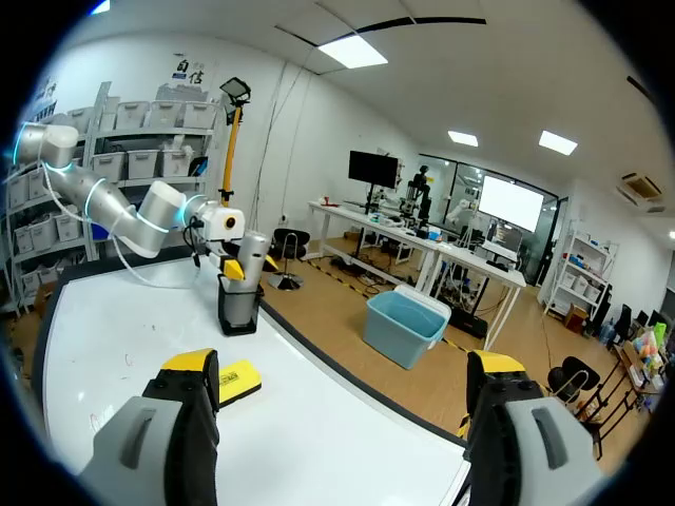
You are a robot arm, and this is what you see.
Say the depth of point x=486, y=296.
2923 mm.
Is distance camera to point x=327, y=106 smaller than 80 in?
No.
